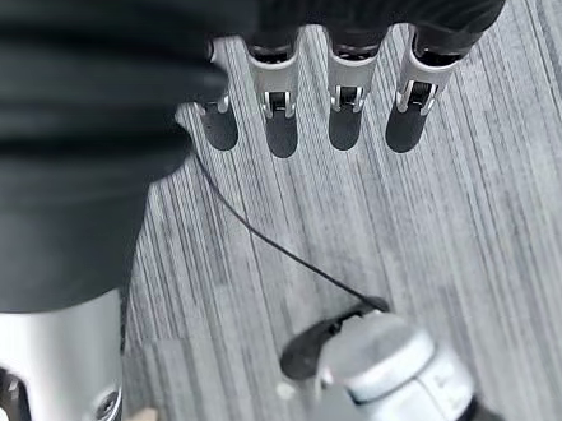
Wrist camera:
1. Find the real distance, not the image one, between the spot at pixel <533, 208> and the spot at pixel <302, 383>. Roughly is fine.
My estimate is 44 centimetres.
2. Find the real distance, not the image one, between the spot at pixel <282, 186> and the spot at pixel <413, 258>. Roughly is fine.
My estimate is 23 centimetres.
3. Find the real distance, not the image one, between the spot at pixel <449, 324> and the spot at pixel <284, 5>. Roughly is fine.
My estimate is 62 centimetres.
